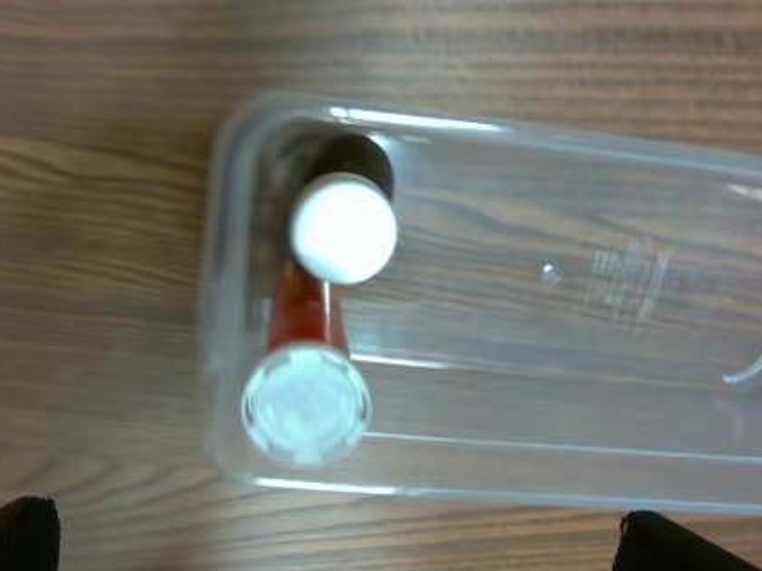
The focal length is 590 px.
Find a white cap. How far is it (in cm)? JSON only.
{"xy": [343, 226], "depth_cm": 15.9}
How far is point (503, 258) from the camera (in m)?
0.290
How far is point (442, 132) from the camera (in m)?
0.267
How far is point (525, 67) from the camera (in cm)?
26.1
